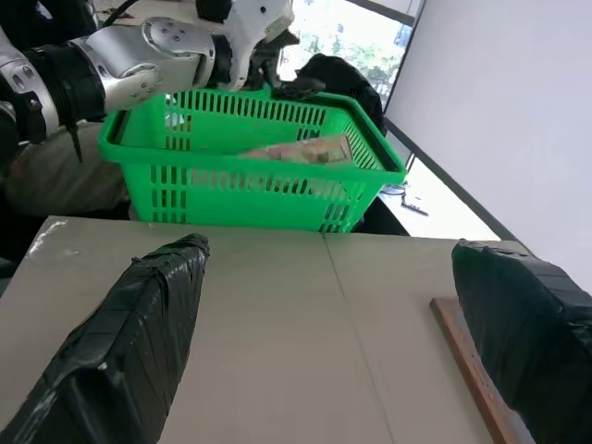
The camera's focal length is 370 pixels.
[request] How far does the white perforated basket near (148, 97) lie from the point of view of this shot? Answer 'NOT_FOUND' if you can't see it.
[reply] NOT_FOUND
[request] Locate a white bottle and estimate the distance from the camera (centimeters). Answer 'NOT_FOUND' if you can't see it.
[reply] NOT_FOUND
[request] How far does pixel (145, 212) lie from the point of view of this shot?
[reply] 48.8 centimetres
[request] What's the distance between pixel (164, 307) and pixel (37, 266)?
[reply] 41.7 centimetres
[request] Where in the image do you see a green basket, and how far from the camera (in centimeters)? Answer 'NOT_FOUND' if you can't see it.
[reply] (254, 194), 49.0 centimetres
